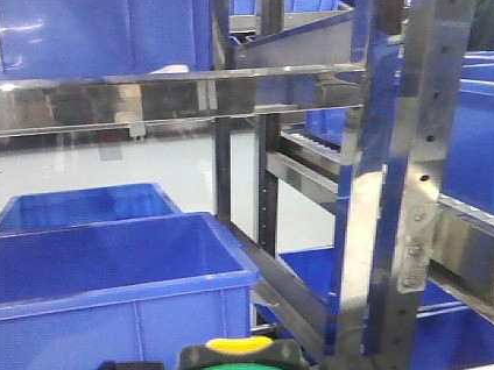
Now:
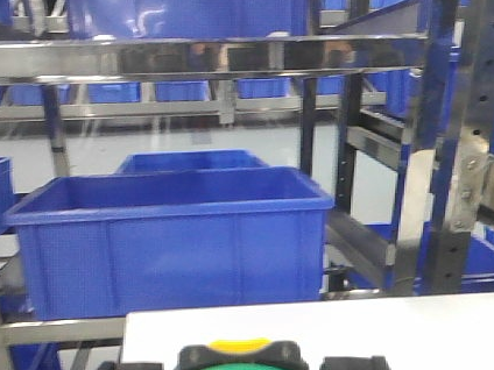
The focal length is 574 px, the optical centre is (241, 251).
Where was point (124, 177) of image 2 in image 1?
out of view
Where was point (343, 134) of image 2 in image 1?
[262, 161]
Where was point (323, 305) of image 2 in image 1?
out of view
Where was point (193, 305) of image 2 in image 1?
out of view
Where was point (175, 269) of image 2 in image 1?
out of view
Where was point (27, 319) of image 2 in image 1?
out of view
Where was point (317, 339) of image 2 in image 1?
out of view
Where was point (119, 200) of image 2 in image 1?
out of view
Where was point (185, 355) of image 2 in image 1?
on the gripper
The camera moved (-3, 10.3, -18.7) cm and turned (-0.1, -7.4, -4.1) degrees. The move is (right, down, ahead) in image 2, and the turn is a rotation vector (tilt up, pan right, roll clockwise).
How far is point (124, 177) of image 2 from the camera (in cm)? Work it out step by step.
Match in image 1: out of view, so can't triangulate
Estimated depth ~ 113.2 cm
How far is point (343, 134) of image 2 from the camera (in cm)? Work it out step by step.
Match in image 1: (262, 161)
Lens distortion: small
With the camera's turn undone = (262, 161) rotated by (0.1, 7.4, 4.1) degrees = (344, 163)
Parallax in y = 163 - 134 = 29 px
Pixels from centre = 163 - 251 = -88 px
Depth = (focal length * move down - pixels from centre * move ahead) / parallax = (574 * 10.3 - (-88) * (-18.7)) / 29 = (5912.2 - 1645.6) / 29 = 4266.6 / 29 = 147.1 cm
